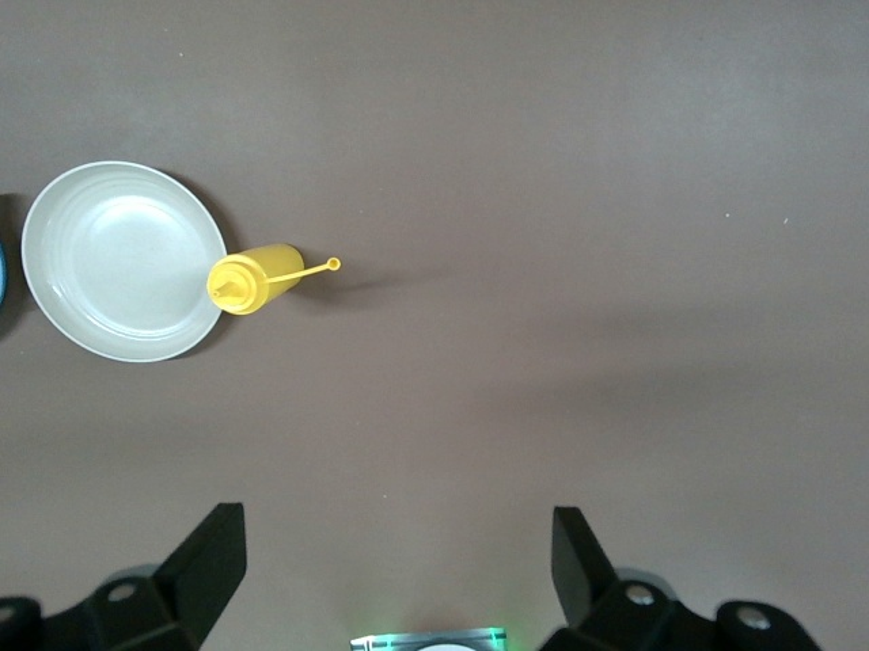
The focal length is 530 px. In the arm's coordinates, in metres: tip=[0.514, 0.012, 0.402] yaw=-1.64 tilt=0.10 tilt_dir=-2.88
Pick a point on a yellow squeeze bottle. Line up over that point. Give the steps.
Yellow squeeze bottle: pixel (251, 277)
Spot straight below the gripper: (411, 306)
Gap right in the picture ~ -0.119 m
Gap up in the picture ~ 0.050 m
Picture right, in the arm's axes = (cos(yaw), sin(yaw)) = (cos(-1.64), sin(-1.64)) = (-0.069, -0.998)
Picture up, in the arm's axes = (-sin(yaw), cos(yaw)) = (0.998, -0.069)
Move = gap right * picture right + gap up * picture up = -0.119 * (-0.069, -0.998) + 0.050 * (0.998, -0.069) = (0.058, 0.115) m
Target = tip + move = (0.514, 0.012) + (0.058, 0.115) = (0.572, 0.127) m
Distance to move = sqrt(0.058**2 + 0.115**2) = 0.129 m
Lined up already (within 0.02 m)? 0.129 >= 0.02, so no
